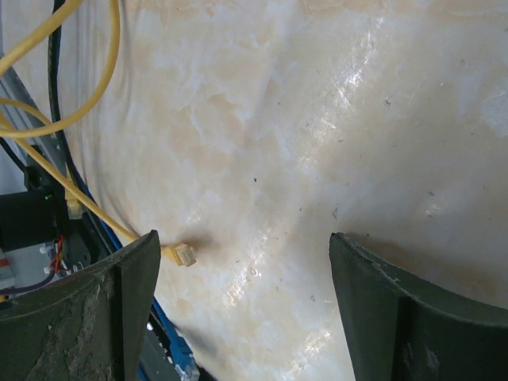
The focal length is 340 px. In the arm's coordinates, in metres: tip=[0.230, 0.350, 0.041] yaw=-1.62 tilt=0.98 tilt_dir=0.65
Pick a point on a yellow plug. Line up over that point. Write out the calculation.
Yellow plug: pixel (178, 252)
Spot straight below the gripper: (287, 226)
Gap right in the image: about -0.086 m
Gap up in the image: about -0.034 m
Image right, in the arm's axes = (cos(yaw), sin(yaw)) = (cos(-1.62), sin(-1.62)) = (-0.049, -0.999)
Image up, in the arm's axes = (-sin(yaw), cos(yaw)) = (0.999, -0.049)
Move = gap right * image right + gap up * image up = -0.086 * (-0.049, -0.999) + (-0.034) * (0.999, -0.049) = (-0.030, 0.088) m
New position = tip + move = (0.230, 0.350) + (-0.030, 0.088) = (0.200, 0.438) m
Distance to move = sqrt((-0.030)^2 + 0.088^2) = 0.093 m
Lined up to begin with (within 0.02 m)? 0.093 >= 0.02, so no
